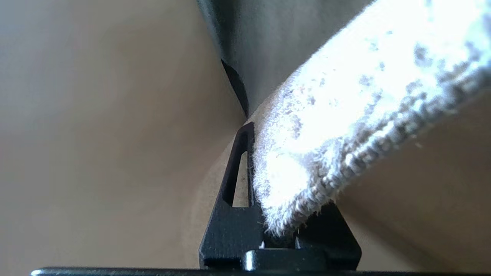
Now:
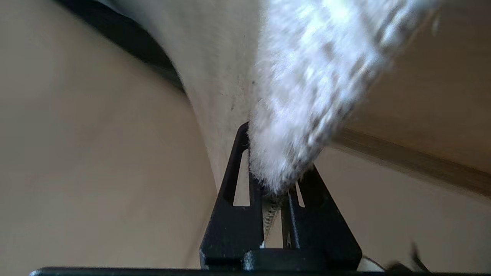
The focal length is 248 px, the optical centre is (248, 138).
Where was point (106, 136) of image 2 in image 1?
[191, 169]
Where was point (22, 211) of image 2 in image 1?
[103, 212]
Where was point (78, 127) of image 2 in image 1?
[177, 155]
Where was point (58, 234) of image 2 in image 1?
[110, 246]
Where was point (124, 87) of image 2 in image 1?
[223, 133]
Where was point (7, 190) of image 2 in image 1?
[106, 190]
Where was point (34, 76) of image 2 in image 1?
[176, 105]
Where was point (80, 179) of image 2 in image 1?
[154, 200]
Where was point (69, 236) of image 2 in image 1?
[116, 251]
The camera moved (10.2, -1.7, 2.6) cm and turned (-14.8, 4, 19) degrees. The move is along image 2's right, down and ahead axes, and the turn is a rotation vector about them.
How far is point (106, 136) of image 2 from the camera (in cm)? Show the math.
Same point in image 1: (191, 169)
Lens distortion: small
Without the rotation = (191, 169) rotated by (14.8, -4, -19) degrees = (176, 126)
Shift in x = 176 - 106 = 70 px
Pixels from centre = 176 - 248 = -72 px
Depth = (focal length × move right - pixels from centre × move ahead) / shift = (248 × 10.2 - (-72) × 2.6) / 70 = (2529.6 - (-187.2)) / 70 = 2716.8 / 70 = 38.8 cm
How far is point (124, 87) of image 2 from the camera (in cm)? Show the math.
Same point in image 1: (223, 133)
Lens distortion: small
Without the rotation = (223, 133) rotated by (14.8, -4, -19) degrees = (193, 80)
Shift in x = 193 - 124 = 69 px
Pixels from centre = 193 - 248 = -55 px
Depth = (focal length × move right - pixels from centre × move ahead) / shift = (248 × 10.2 - (-55) × 2.6) / 69 = (2529.6 - (-143)) / 69 = 2672.6 / 69 = 38.7 cm
